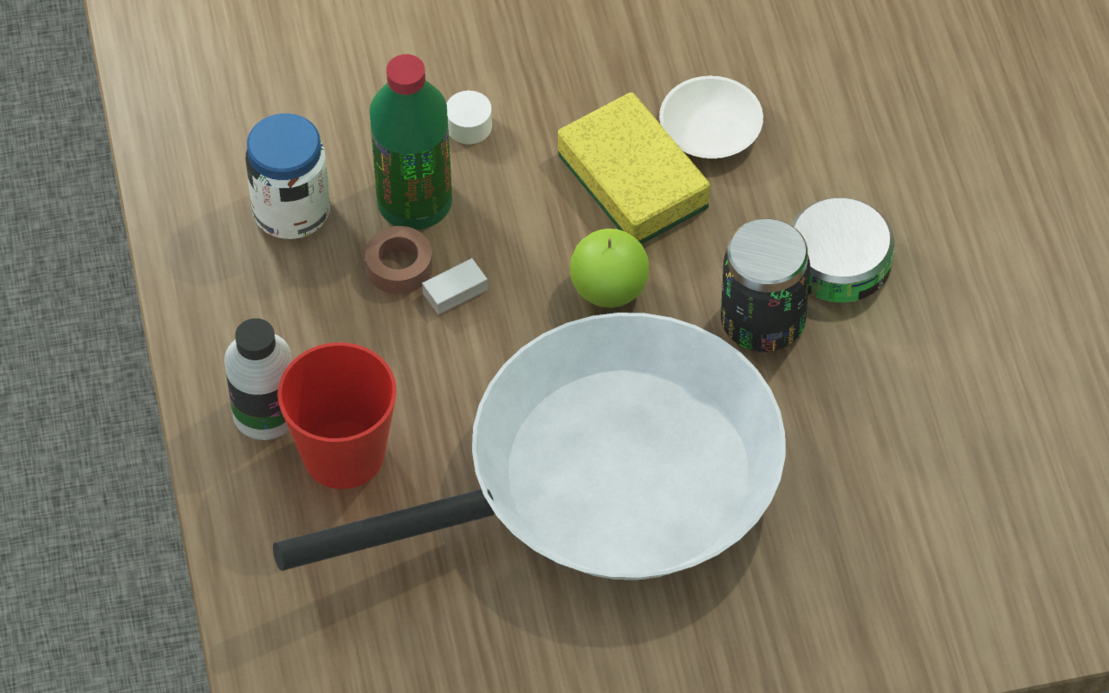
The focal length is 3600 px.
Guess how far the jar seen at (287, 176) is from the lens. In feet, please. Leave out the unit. 9.3
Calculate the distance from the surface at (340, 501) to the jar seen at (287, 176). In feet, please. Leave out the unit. 0.9
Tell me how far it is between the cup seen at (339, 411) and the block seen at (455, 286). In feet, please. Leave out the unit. 0.5
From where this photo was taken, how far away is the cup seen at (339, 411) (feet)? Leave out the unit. 9.2
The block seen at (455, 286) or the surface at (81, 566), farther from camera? surface at (81, 566)
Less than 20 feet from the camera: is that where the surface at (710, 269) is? yes
